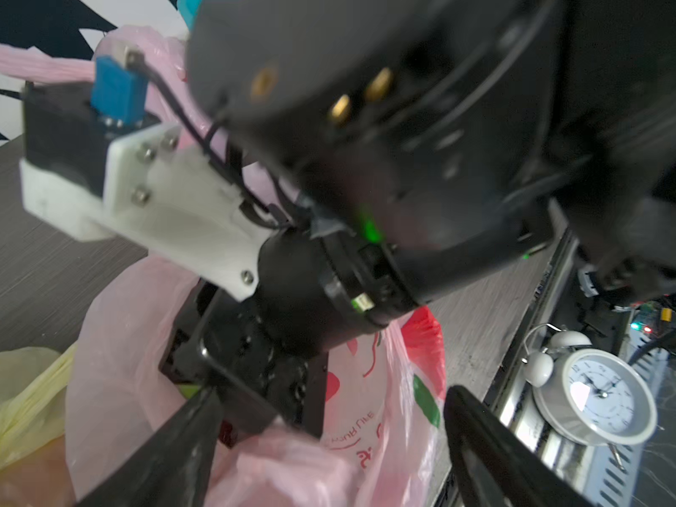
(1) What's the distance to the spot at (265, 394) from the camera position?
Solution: 10.2 centimeters
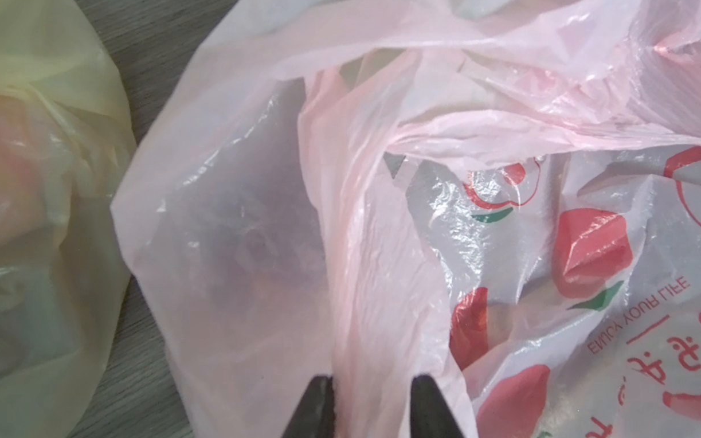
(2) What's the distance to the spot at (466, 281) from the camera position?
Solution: 20.0 centimeters
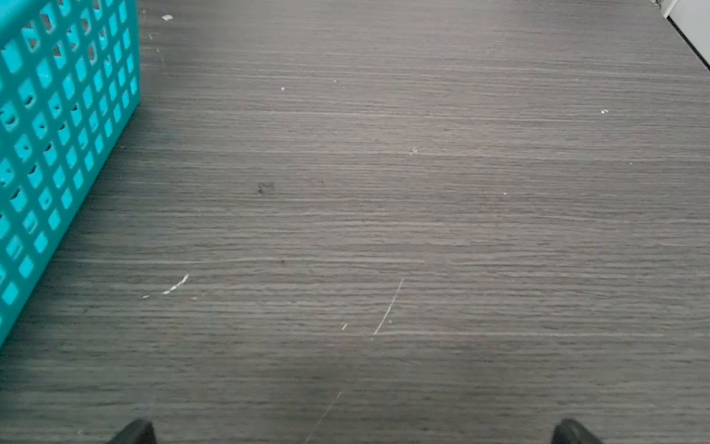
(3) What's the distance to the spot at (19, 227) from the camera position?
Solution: 15.3 centimeters
